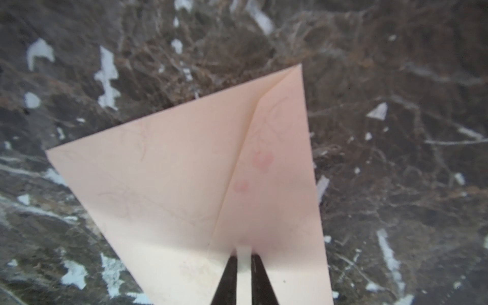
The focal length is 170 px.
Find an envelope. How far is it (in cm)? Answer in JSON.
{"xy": [192, 182], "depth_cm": 7.7}
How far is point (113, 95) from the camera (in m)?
0.07
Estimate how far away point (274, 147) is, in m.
0.07
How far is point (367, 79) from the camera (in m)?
0.06
